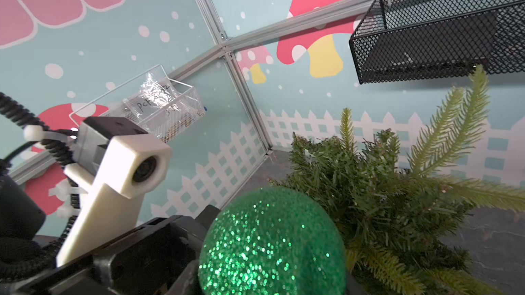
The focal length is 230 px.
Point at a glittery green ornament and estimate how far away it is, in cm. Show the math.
Location: (272, 272)
Edge pixels: (198, 273), (345, 273)
Size in the image = 345 - 198 = 147 px
Physical size ~ 4.9 cm
Distance = focal length * physical size / size in the image = 230 * 4.9 / 147 = 7.7 cm
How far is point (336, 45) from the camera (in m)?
0.587
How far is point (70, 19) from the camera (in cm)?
53.8
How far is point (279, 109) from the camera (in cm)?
87.4
